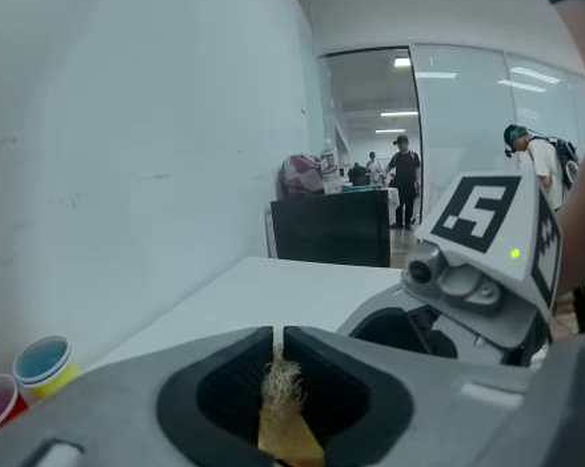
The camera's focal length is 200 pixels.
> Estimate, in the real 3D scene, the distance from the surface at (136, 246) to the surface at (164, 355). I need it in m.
0.288 metres
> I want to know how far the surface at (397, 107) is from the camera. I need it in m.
2.109 metres
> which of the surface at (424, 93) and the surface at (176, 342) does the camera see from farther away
The surface at (424, 93)
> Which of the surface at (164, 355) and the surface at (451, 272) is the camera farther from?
The surface at (451, 272)
